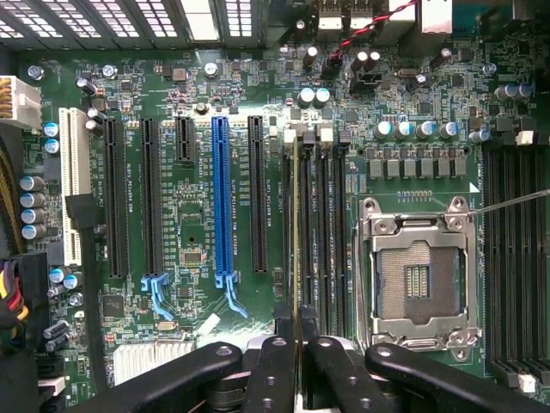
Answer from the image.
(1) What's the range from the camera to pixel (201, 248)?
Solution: 200 millimetres
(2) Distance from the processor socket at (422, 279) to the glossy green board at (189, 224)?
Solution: 144 millimetres
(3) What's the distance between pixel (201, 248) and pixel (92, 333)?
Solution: 79 millimetres
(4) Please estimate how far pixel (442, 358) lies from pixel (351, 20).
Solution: 209 millimetres
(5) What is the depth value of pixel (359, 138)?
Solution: 204 millimetres
